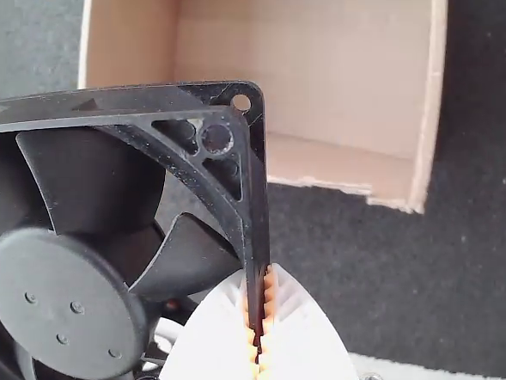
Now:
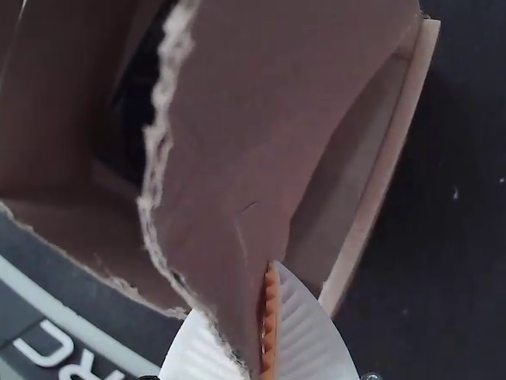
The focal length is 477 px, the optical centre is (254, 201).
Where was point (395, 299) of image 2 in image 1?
[493, 171]
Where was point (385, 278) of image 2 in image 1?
[479, 153]
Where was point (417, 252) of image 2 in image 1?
[499, 119]
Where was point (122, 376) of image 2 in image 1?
hidden
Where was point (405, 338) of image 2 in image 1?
out of view
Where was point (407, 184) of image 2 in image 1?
[472, 61]
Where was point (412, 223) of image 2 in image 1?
[487, 95]
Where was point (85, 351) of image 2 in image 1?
hidden
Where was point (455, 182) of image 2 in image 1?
out of view
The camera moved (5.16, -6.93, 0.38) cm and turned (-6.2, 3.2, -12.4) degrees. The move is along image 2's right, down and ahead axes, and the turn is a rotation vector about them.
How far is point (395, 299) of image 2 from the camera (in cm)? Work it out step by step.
Match in image 1: (493, 171)
Lens distortion: too large to triangulate
Estimated depth: about 24.6 cm
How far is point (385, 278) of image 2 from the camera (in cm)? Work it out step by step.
Match in image 1: (479, 153)
Lens distortion: too large to triangulate
Estimated depth: about 24.6 cm
